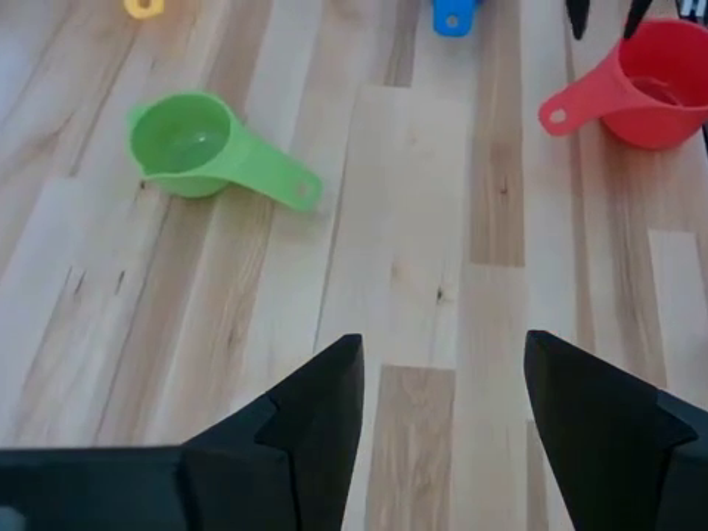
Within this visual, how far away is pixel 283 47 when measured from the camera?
418mm

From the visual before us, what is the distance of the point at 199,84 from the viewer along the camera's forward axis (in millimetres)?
407

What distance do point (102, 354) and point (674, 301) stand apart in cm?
37.3

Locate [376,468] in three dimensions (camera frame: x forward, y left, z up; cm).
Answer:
(27.3, -1.4, -11.7)

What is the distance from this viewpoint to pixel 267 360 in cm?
30.6

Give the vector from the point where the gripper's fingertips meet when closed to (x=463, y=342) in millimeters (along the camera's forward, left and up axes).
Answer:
(190, -49, -29)

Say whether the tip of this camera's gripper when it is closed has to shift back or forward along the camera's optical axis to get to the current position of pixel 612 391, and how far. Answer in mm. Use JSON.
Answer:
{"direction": "back", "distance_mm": 38}

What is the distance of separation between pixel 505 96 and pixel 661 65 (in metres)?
0.117

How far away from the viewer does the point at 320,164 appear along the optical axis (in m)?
0.364

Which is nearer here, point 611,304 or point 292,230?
point 611,304

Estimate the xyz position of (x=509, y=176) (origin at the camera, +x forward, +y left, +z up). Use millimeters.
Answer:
(346, -116, 66)

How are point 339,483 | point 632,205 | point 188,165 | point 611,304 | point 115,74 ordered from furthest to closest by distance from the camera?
point 115,74 > point 188,165 > point 632,205 > point 611,304 > point 339,483

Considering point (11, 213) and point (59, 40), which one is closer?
point (11, 213)

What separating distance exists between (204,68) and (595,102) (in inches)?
12.24

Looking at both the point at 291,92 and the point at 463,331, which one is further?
the point at 291,92

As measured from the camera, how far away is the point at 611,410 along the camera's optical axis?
6.7cm

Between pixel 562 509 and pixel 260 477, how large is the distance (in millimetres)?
266

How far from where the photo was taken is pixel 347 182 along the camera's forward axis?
35.6 centimetres

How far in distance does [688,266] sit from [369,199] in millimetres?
226

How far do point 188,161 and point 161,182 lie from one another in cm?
4.3

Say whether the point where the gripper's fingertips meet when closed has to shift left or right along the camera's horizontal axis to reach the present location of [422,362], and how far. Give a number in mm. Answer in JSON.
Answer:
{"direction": "right", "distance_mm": 23}

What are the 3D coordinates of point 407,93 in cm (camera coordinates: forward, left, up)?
(38.6, -4.4, 13.9)

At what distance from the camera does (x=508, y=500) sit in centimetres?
25.9

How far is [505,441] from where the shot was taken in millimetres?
271

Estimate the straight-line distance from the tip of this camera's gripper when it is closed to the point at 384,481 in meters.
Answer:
0.192

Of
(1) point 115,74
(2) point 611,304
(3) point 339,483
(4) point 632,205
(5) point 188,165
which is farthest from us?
(1) point 115,74

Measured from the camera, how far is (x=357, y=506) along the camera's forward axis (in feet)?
0.873
